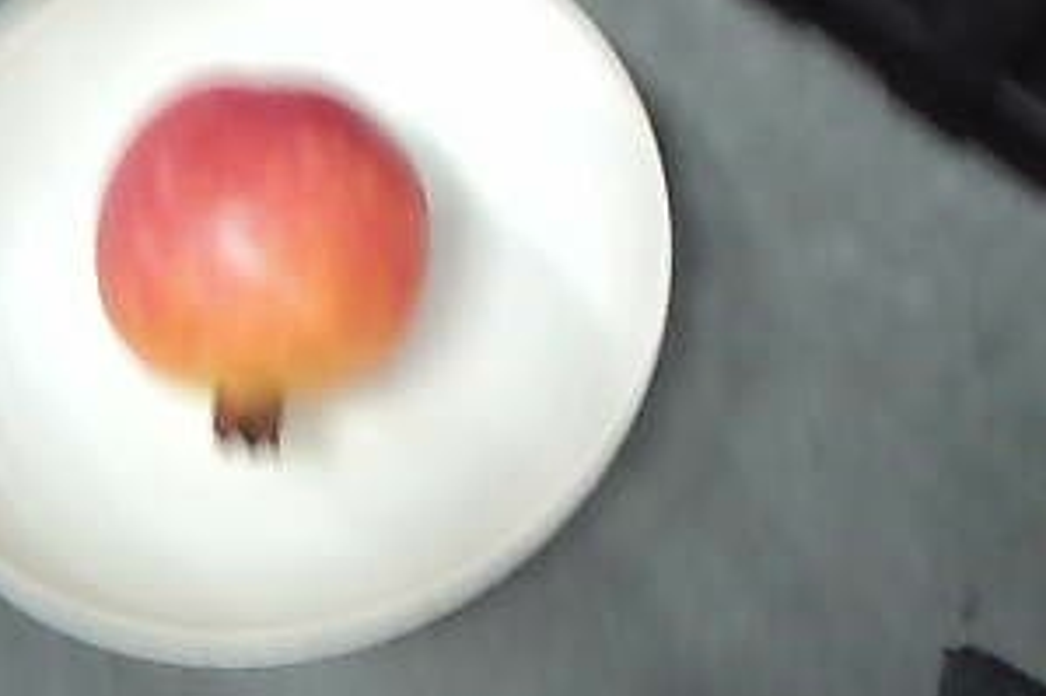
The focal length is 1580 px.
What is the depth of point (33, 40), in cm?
43.0
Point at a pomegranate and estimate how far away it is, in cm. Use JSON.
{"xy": [264, 229], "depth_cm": 34.0}
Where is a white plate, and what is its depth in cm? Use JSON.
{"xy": [68, 470], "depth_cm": 39.1}
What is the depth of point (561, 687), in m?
0.361
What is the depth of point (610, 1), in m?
0.431
